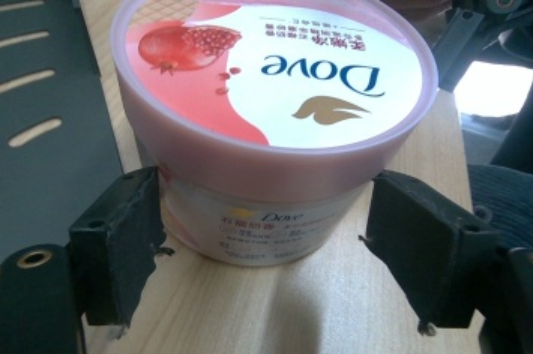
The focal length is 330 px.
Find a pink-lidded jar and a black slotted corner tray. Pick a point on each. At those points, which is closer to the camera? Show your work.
Pink-lidded jar: at (278, 90), depth ~ 7.5 cm
Black slotted corner tray: at (39, 180), depth ~ 14.2 cm
Depths: 7.5 < 14.2
Answer: pink-lidded jar
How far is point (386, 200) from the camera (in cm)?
8.8
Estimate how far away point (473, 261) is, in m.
0.06
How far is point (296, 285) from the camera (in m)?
0.13
